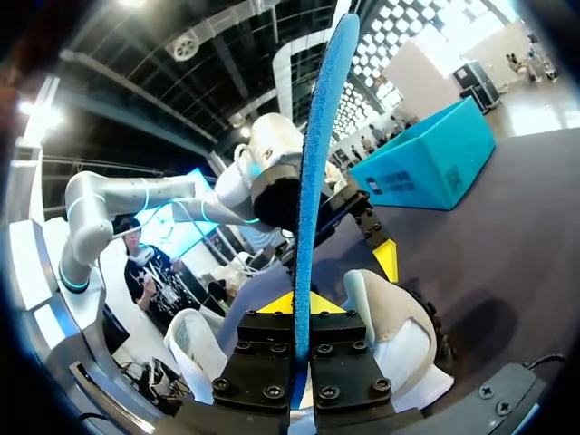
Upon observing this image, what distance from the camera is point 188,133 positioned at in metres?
4.92

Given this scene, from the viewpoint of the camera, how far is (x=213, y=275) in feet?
12.05

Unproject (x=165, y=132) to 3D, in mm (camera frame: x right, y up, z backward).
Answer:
(-3844, 2519, -3869)

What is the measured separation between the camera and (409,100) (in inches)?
171.61

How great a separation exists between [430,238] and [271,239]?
3155mm

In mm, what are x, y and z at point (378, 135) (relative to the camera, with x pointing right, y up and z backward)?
(2811, 3257, -6200)

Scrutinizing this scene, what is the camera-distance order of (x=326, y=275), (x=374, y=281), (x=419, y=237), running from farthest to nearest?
(x=326, y=275) > (x=419, y=237) > (x=374, y=281)

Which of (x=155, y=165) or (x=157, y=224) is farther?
(x=155, y=165)

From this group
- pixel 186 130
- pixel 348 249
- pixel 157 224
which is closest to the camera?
pixel 348 249

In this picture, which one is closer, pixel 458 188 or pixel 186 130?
pixel 458 188

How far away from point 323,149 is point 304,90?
25.783 ft

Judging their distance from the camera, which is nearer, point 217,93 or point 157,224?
point 157,224

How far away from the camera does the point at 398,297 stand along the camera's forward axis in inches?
3.78

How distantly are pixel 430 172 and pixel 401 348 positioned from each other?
0.30 meters

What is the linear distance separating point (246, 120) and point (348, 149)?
407.6 centimetres

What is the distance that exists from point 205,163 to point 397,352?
24.739 feet

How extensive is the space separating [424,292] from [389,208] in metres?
0.34

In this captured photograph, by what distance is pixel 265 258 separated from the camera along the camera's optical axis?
2.64 meters

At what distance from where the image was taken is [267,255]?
2.73 m

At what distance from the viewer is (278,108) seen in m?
6.25

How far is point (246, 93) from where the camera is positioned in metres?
5.01

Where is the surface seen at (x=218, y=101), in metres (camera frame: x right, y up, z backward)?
(-2.649, 3.812, -4.715)

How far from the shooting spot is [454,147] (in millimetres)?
249
